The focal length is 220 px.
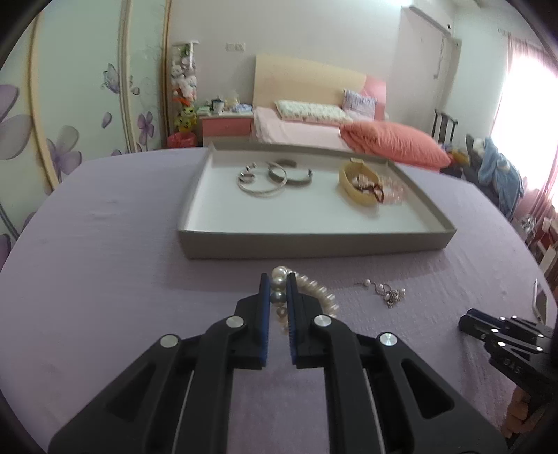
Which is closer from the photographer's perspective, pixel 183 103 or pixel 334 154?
pixel 334 154

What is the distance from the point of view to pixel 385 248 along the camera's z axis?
208 mm

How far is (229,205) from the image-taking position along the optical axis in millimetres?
252

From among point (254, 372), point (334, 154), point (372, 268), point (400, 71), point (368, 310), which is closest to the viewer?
point (254, 372)

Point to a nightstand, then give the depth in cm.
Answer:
(226,123), 168.7 cm

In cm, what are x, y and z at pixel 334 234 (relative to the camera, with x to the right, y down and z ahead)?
(4.9, 0.6, 18.3)

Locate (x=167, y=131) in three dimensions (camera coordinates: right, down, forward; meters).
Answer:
(-1.137, -1.003, 1.844)

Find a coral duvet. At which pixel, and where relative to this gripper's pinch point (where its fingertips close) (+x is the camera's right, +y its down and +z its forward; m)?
[393, 142], offset (0.691, -0.546, 0.945)

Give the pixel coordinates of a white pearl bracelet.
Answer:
(314,289)

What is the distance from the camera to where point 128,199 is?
9.57 inches

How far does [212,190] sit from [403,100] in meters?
2.92

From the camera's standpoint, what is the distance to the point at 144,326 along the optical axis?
0.432 feet

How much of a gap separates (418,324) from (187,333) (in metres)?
0.20

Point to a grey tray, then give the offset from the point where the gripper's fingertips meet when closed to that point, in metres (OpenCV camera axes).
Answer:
(314, 244), offset (0.033, -0.020, 0.058)

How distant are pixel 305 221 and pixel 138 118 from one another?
5.271 ft

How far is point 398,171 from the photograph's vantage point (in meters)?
0.34

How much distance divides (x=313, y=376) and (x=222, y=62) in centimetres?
228.8

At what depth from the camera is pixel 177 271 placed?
176mm

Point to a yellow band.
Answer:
(359,184)

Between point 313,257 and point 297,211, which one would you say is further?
point 297,211

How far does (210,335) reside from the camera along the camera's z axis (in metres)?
0.07

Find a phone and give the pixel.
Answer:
(540, 304)

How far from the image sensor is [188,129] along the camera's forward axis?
5.758 feet
